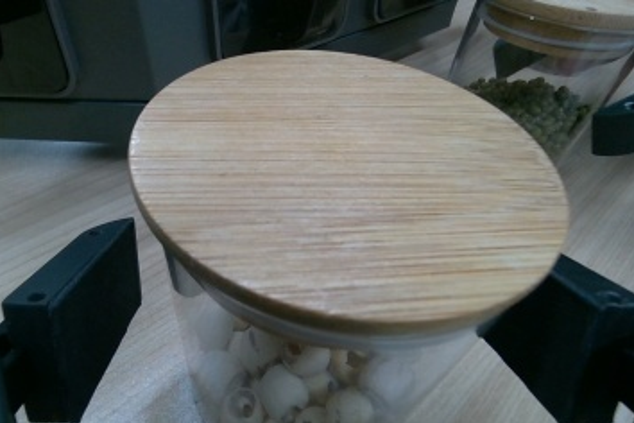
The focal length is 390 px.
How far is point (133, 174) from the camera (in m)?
0.072
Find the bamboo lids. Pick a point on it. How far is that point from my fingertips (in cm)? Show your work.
Where the fingertips would meet: pixel (294, 241), depth ~ 11.4 cm
Bamboo lids: pixel (348, 180), depth ~ 7.4 cm
Ahead = object depth - fingertip depth = 7.4 - 11.4 = -4.0 cm
Right of the fingertips ~ 0.7 cm
Down from the fingertips ~ -1.4 cm
Total distance = sqrt(ahead**2 + right**2 + down**2) = sqrt((-4.0)**2 + 0.7**2 + (-1.4)**2) = 4.3 cm
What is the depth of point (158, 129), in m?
0.083
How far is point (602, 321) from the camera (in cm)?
6.3
